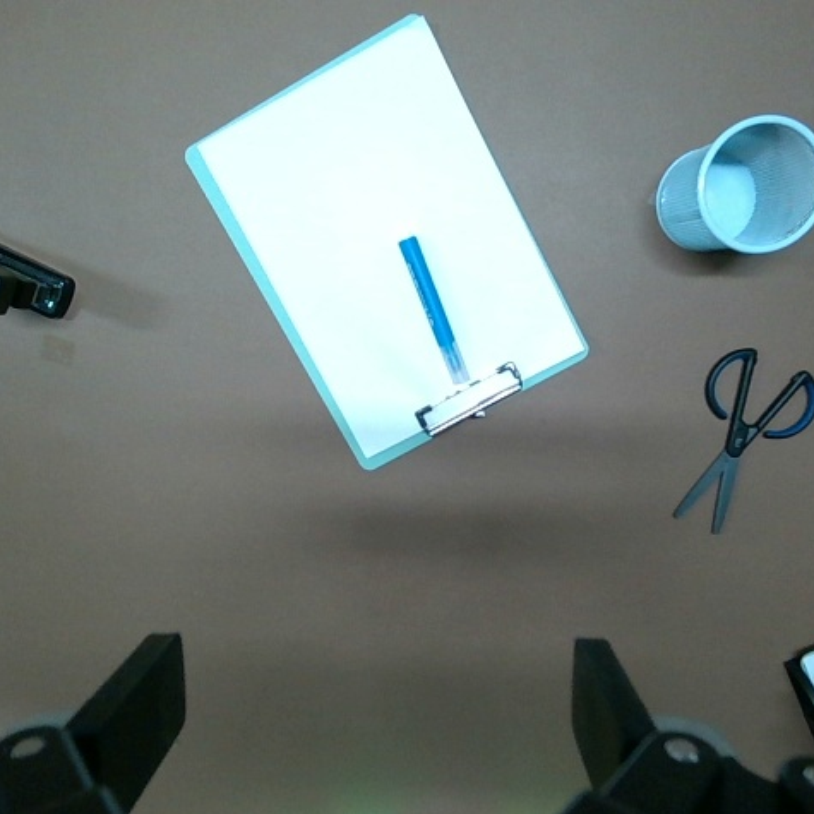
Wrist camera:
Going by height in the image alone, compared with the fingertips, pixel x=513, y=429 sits higher.
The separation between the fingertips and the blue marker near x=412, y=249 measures 0.423 metres.
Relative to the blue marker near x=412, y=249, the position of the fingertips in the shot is lower.
